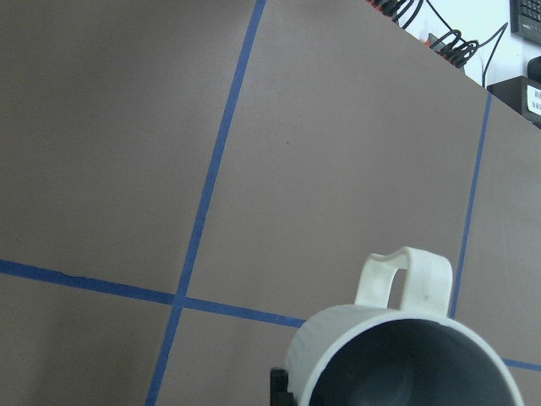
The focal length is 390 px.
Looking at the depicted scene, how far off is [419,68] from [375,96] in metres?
0.097

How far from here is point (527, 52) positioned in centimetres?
86.7

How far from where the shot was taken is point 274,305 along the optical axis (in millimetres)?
414

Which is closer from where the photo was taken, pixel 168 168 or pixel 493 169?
pixel 168 168

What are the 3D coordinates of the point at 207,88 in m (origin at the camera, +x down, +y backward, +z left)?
(-0.115, -0.386, 0.062)

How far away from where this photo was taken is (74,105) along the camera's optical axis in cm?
32.8

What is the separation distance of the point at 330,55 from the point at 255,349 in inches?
13.41

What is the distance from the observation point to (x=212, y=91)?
0.389 metres

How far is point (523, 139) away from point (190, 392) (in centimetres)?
64.5

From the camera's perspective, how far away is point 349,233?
468 millimetres

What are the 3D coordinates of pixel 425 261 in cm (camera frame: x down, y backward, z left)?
(2.5, -17.4, -6.8)

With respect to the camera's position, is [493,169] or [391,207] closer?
[391,207]

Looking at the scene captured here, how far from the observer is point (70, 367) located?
0.319 metres

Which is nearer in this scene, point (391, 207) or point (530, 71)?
point (391, 207)

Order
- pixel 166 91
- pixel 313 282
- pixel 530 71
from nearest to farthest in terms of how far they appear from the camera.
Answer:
pixel 166 91
pixel 313 282
pixel 530 71

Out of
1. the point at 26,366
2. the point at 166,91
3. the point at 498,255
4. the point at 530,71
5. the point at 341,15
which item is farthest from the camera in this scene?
the point at 530,71

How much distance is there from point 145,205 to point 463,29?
718 millimetres

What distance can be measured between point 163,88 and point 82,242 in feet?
0.510

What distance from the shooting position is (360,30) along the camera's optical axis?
0.487 meters

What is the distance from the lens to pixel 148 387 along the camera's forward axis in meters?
0.349

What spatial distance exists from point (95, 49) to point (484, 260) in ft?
1.911

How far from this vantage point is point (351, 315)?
0.551 ft

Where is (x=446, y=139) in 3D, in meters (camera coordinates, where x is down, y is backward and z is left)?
(-0.094, -0.561, -0.251)
